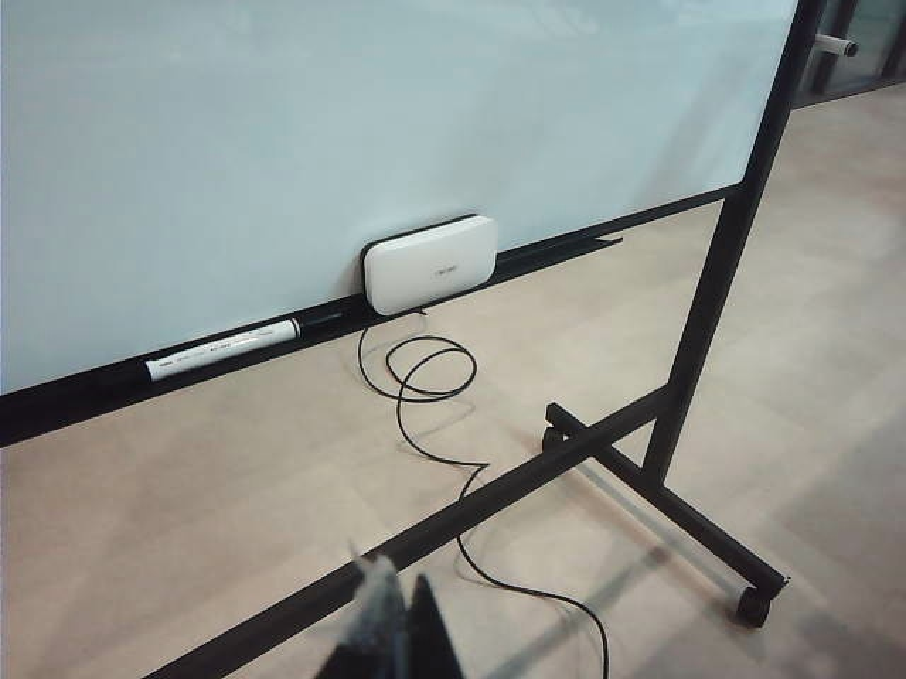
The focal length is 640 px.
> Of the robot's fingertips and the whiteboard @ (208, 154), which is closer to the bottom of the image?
the robot's fingertips
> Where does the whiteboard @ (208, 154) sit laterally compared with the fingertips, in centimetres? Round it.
left: 16
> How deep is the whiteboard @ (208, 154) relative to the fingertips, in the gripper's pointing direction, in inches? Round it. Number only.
14
